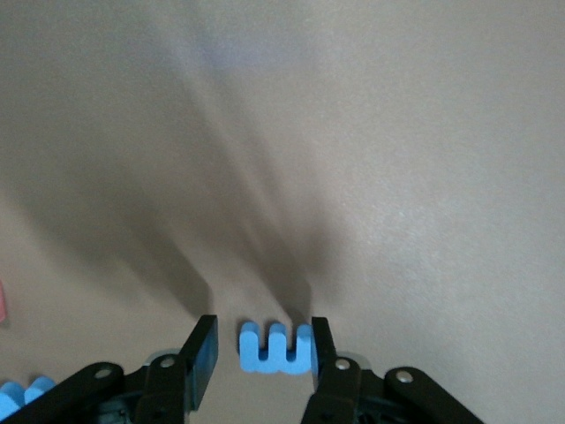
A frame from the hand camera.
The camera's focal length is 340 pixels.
(1) I need the actual distance from the blue m-shaped letter at column 274, row 351 to the spot at pixel column 225, row 253, not the on-screen one. Measure in meters. Return JSON.
Solution: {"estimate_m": 0.053}
(2) I want to know how far the blue m-shaped letter at column 274, row 351 is from the camera. Measure in meters. Return JSON.
Solution: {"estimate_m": 0.166}
(3) depth of the spot at pixel column 511, row 165
Measure in meters. Return JSON.
Solution: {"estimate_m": 0.145}
(4) What distance is the spot at pixel column 374, row 38 from the camera at in meters? Return JSON.
Solution: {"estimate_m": 0.133}
(5) Let me check the distance from the spot at pixel column 275, row 306 to the spot at pixel column 331, row 228. Measure in meters. Return JSON.
Solution: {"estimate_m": 0.048}
(6) Is the camera more than 0.1m away from the spot at pixel column 275, row 306? Return JSON.
Solution: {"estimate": true}
